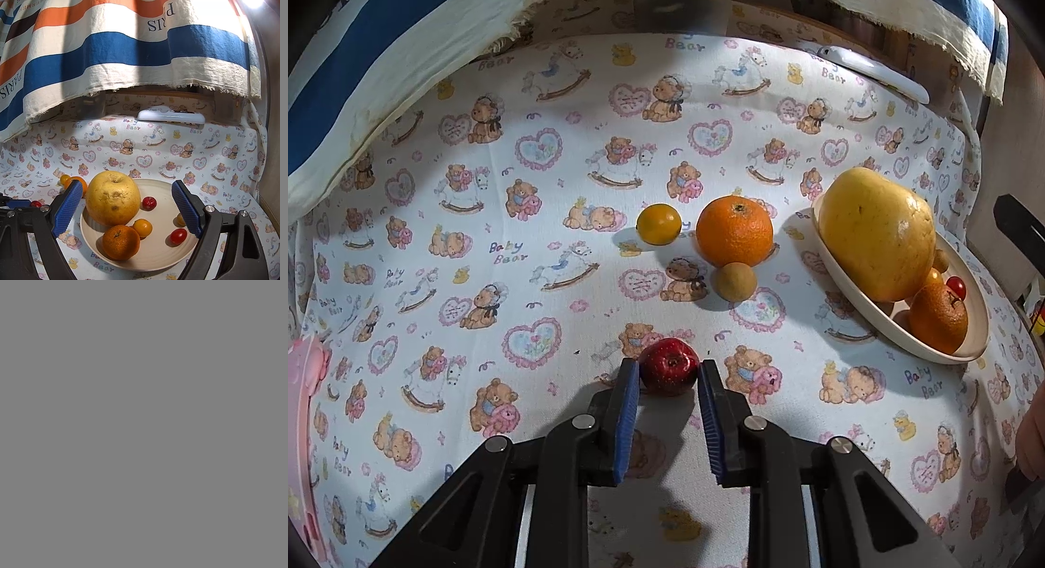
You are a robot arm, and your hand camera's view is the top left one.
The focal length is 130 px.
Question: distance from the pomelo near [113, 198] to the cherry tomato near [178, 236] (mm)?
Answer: About 108 millimetres.

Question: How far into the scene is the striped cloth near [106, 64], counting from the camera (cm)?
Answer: Depth: 19 centimetres.

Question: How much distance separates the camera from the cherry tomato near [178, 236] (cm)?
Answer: It's 14 centimetres away.

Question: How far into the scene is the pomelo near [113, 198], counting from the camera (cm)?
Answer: About 16 centimetres from the camera.

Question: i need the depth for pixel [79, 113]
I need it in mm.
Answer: Somewhere near 297 millimetres.

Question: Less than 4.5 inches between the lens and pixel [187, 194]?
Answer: Yep

